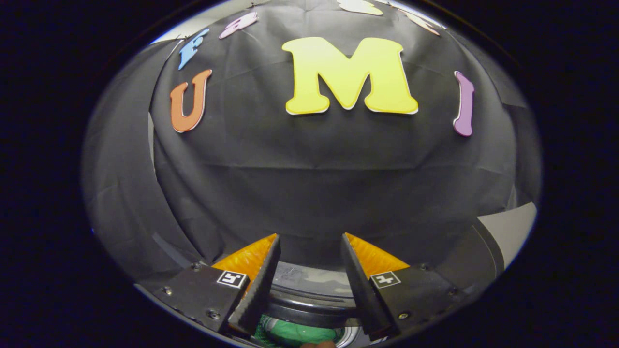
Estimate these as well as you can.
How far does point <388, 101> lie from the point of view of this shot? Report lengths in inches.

13.5

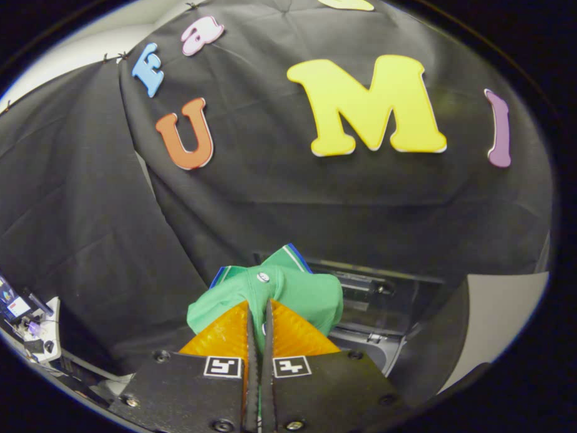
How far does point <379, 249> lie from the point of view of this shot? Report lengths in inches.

25.2

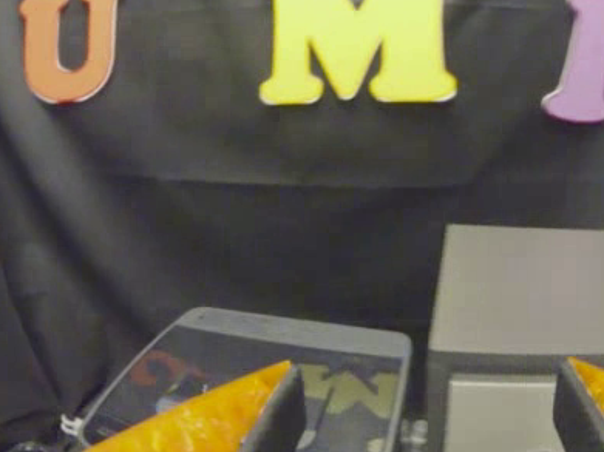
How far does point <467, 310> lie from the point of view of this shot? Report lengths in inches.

15.5

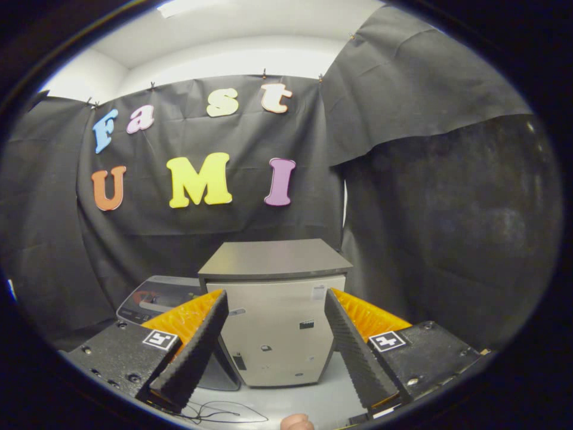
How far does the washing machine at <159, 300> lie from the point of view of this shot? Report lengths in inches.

22.2

